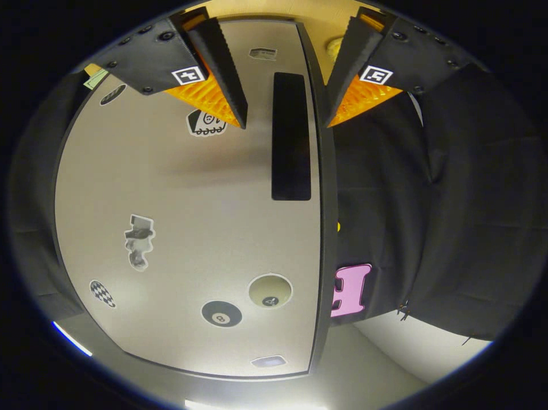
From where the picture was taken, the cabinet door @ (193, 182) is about 14.8 cm away.
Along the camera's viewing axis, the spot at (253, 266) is 15.7 cm out.
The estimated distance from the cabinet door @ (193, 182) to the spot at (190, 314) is 15.8 cm.
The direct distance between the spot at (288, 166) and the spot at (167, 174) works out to 11.1 cm.
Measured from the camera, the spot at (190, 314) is 14.9 cm away.
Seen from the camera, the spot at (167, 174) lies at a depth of 14.4 cm.
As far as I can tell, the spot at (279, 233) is 15.8 cm from the camera.
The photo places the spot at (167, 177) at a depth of 14.4 cm.
